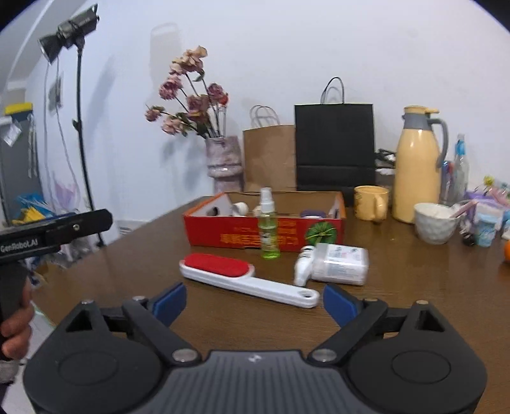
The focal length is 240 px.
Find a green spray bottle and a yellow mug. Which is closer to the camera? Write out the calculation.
Green spray bottle: pixel (269, 236), depth ≈ 41.2 cm
Yellow mug: pixel (371, 204), depth ≈ 55.8 cm
Comparison: 41.2 < 55.8
Answer: green spray bottle
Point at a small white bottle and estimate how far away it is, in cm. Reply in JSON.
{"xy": [303, 267], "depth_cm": 34.7}
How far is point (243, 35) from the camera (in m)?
0.704
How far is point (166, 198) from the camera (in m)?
1.140
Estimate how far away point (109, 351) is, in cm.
5.0
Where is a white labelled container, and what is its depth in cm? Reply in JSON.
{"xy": [341, 264], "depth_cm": 32.6}
